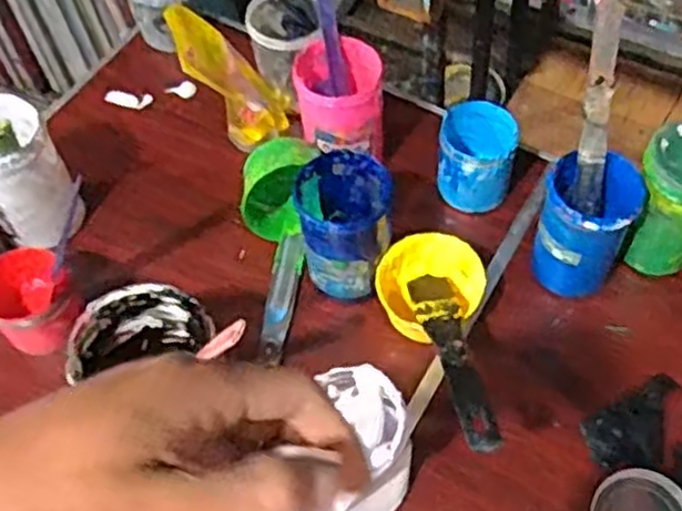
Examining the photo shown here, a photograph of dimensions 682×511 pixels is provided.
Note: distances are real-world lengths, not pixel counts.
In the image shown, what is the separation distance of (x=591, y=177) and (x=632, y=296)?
0.563 feet

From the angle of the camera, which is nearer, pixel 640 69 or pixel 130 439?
pixel 130 439

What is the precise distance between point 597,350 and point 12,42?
4.904 ft

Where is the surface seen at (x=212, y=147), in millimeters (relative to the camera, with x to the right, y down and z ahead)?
(-154, -133, 1046)

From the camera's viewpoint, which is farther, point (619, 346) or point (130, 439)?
point (619, 346)

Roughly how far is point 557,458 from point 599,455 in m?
0.044

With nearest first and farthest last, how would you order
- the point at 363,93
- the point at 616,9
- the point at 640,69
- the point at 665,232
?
the point at 616,9 → the point at 665,232 → the point at 363,93 → the point at 640,69

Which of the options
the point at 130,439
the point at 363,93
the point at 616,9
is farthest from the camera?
the point at 363,93

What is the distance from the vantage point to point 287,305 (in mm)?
898

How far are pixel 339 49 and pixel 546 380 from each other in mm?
441

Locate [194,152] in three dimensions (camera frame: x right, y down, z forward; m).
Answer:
(-0.175, -0.127, 1.043)

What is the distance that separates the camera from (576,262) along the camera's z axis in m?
0.832

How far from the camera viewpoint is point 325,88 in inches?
37.61

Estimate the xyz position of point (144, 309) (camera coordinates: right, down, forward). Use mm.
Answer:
(-181, 53, 800)

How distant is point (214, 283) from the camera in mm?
964

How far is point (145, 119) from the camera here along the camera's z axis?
1079 mm

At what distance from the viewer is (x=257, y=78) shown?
1.022 metres

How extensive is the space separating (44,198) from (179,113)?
223 millimetres

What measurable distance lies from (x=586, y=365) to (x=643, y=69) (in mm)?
1052

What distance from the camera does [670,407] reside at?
82.4 cm

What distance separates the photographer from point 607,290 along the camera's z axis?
3.033 ft

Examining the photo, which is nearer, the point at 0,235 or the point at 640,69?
the point at 0,235

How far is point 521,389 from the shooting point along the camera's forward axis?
82.6 cm
